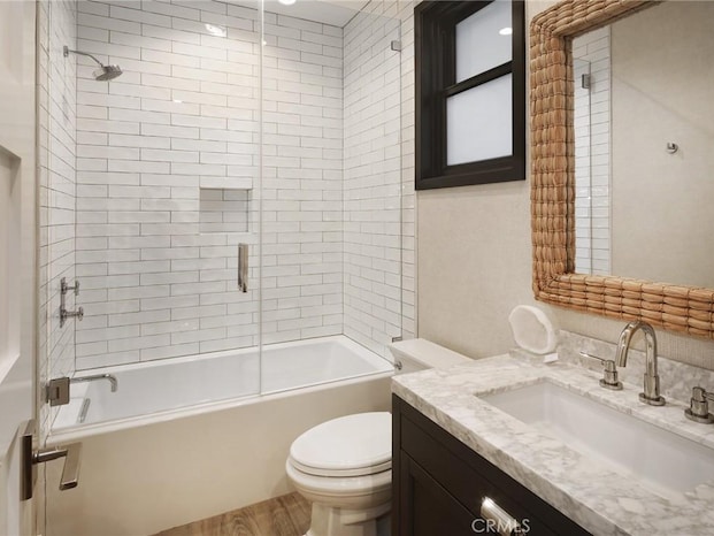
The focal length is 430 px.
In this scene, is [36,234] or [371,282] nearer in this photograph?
[36,234]

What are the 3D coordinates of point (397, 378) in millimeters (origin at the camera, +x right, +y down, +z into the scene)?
(119, 328, 1283)

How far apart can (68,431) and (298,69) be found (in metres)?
2.37

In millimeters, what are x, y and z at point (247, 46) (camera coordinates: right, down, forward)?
(-672, -1362, 2671)

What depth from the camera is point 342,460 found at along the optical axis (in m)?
1.55

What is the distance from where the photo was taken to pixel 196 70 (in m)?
2.67

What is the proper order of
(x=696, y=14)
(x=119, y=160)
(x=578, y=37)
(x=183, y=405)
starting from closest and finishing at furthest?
(x=696, y=14) < (x=578, y=37) < (x=183, y=405) < (x=119, y=160)

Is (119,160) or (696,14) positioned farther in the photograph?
(119,160)

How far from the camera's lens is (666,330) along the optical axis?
1.17 m

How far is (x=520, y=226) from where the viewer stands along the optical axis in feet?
5.33

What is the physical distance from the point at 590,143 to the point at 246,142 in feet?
6.85

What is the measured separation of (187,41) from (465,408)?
2.65 meters

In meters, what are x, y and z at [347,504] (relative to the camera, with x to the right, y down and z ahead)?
(-0.03, 0.83, 1.53)

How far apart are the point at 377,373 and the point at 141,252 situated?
1.57 m

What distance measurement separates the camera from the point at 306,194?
2871mm

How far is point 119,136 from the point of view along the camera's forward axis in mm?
2498

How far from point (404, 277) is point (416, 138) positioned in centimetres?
75

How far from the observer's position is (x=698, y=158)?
3.57 ft

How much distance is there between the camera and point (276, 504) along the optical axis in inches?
81.3

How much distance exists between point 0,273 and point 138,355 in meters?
2.38

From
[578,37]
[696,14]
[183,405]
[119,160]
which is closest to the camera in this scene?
[696,14]

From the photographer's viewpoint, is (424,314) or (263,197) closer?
(424,314)

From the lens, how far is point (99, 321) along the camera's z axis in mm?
2502
